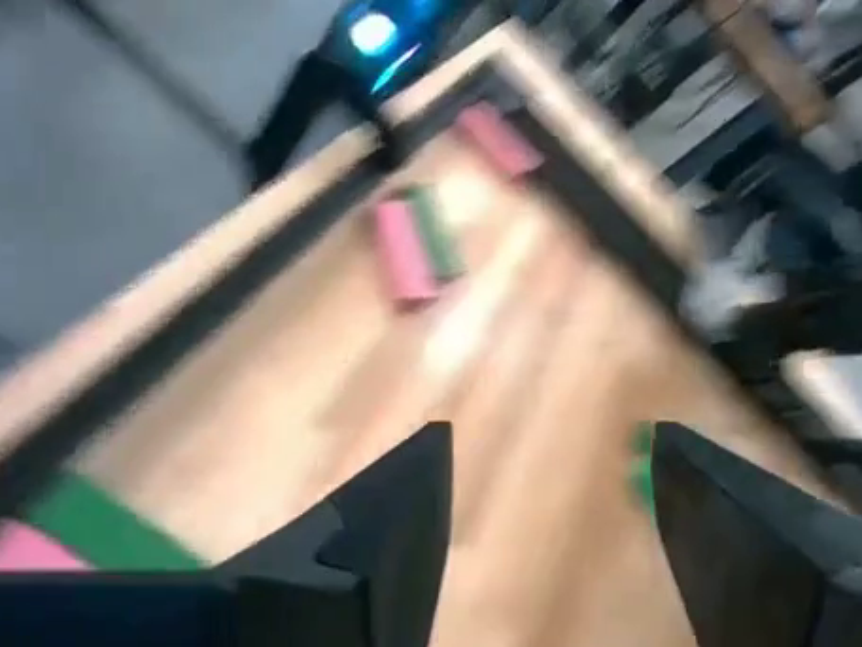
How far left or right of the fingertips is the green block at pixel (447, 263)?
a: 2 in left
b: 2 in right
=> a
How far forward must the end effector still travel before its fingertips draw even with the green block at pixel (447, 263)?
a: 22 in
b: 63 in
c: 37 in
d: 13 in
=> d
Quick check: fingertips to the solid pink bar-shaped block at pixel (399, 246), along the approach axis, how far?
a: 12 in
b: 8 in
=> a
Could you work out how far sideways the hand must move to line up with the solid pink bar-shaped block at pixel (399, 246)?
a: 3 in right
b: 3 in left
=> b
